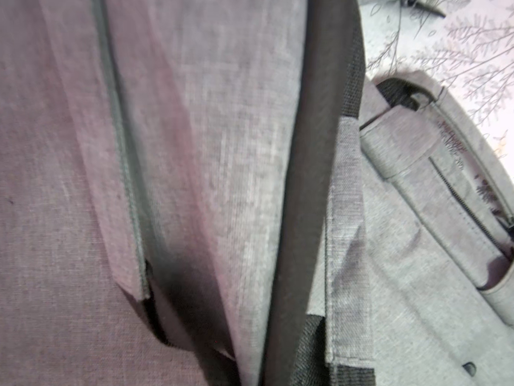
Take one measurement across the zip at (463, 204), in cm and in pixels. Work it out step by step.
Physical span ≈ 8.3 cm
Edges: (432, 165), (504, 255)
Span in pixels = √((504 - 432)² + (255 - 165)²) = 115 px
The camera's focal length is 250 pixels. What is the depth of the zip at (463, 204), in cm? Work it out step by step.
Depth = focal length · physical span / span in pixels = 250 · 8.3 / 115 = 18.0 cm
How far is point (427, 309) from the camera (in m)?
0.160
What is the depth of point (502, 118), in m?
0.192
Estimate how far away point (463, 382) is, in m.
0.162
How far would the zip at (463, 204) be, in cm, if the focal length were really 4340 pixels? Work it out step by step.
Depth = focal length · physical span / span in pixels = 4340 · 8.3 / 115 = 313.2 cm
